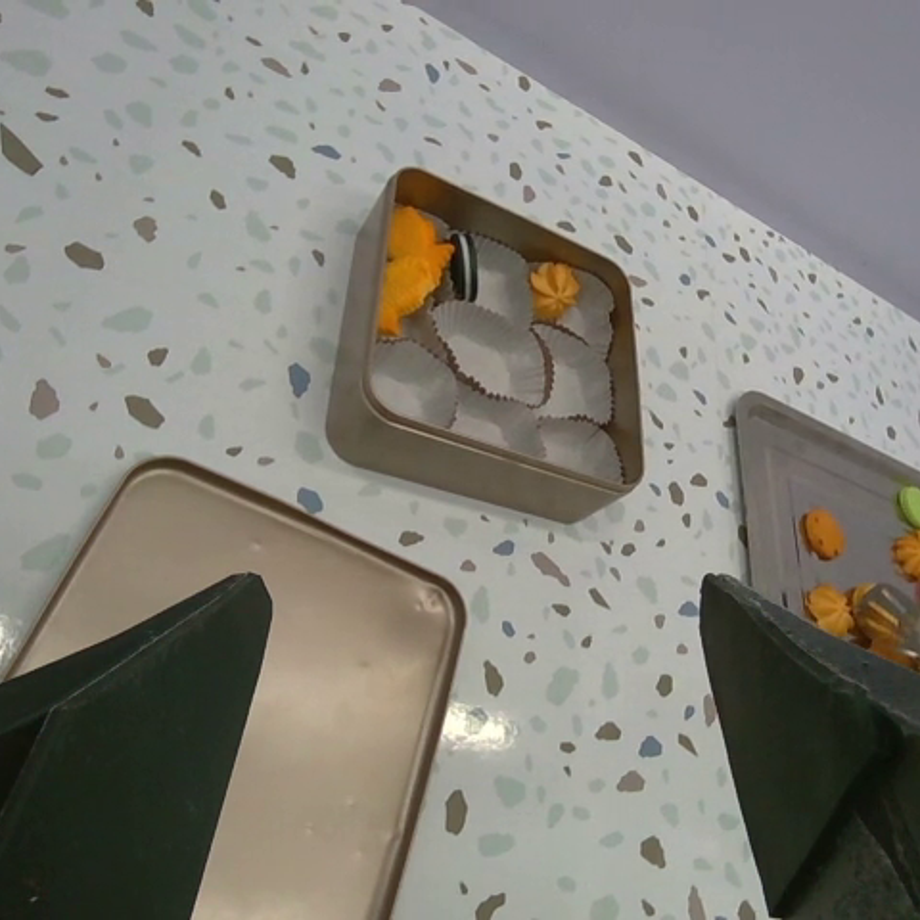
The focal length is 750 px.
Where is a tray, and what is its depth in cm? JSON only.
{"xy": [376, 439], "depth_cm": 38.9}
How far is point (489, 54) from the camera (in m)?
0.654
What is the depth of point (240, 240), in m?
0.436
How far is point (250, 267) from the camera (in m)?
0.433
